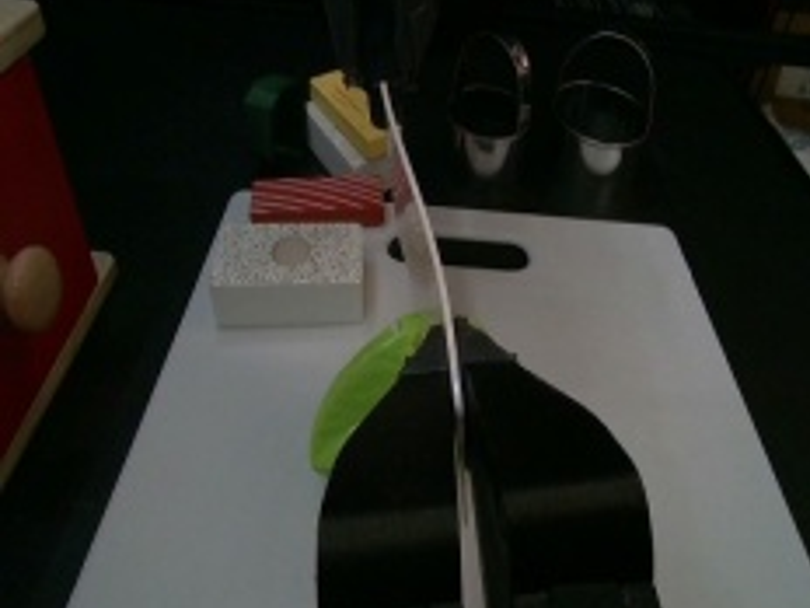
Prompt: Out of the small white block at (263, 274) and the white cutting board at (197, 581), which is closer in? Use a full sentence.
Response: From the camera's viewpoint, the closer of the small white block at (263, 274) and the white cutting board at (197, 581) is the white cutting board.

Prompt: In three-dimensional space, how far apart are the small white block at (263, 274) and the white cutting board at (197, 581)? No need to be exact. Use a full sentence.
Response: Taking depth into account, the small white block at (263, 274) and the white cutting board at (197, 581) are 114 millimeters apart.

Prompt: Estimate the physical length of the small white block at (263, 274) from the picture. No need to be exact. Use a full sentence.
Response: The actual length of the small white block at (263, 274) is close to 76 millimeters.

